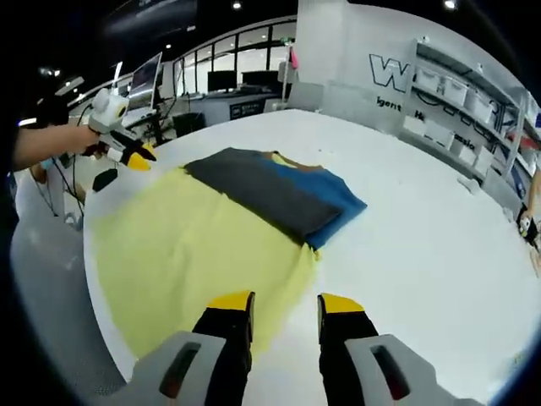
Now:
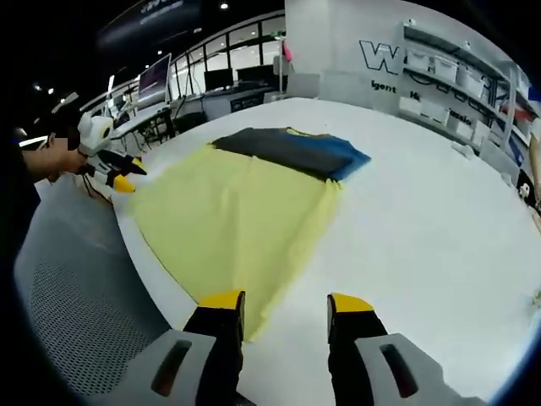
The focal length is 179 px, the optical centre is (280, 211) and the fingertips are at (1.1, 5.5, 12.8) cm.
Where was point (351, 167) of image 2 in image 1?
[338, 222]
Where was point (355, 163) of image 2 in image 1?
[344, 216]
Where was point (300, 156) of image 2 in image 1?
[278, 201]
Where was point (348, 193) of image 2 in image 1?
[329, 260]
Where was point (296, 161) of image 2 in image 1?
[270, 211]
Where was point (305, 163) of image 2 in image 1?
[281, 215]
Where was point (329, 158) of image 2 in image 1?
[312, 209]
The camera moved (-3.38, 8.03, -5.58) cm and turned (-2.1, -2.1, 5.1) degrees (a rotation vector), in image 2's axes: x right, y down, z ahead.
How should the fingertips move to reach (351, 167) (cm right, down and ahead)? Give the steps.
In image 1: (338, 222)
Lens distortion: too large to triangulate
Depth by eye ≈ 29.9 cm
Right of the camera ≈ 12.8 cm
Down from the camera ≈ -8.0 cm
Offset = (right, down, depth) − fingertips = (12.8, -8.0, 29.9) − (1.1, 5.5, 12.8) = (11.7, -13.5, 17.1) cm
Would closing now pinch that exact spot? no
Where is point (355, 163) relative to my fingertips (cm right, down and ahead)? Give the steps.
In image 1: (344, 216)
Lens distortion: too large to triangulate
Depth by eye ≈ 30.9 cm
Right of the camera ≈ 14.2 cm
Down from the camera ≈ -9.0 cm
Offset = (right, down, depth) − fingertips = (14.2, -9.0, 30.9) − (1.1, 5.5, 12.8) = (13.1, -14.5, 18.1) cm
Would closing now pinch that exact spot? no
